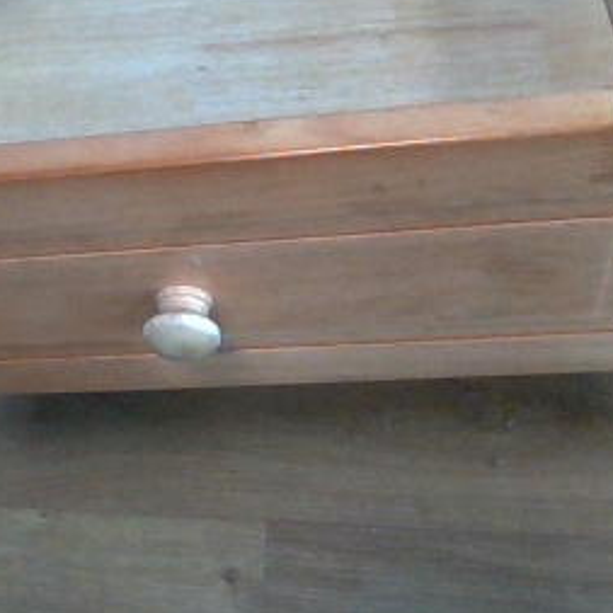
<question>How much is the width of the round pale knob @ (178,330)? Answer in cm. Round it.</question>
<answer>2 cm.</answer>
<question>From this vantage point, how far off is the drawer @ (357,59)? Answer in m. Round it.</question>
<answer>0.42 m.</answer>
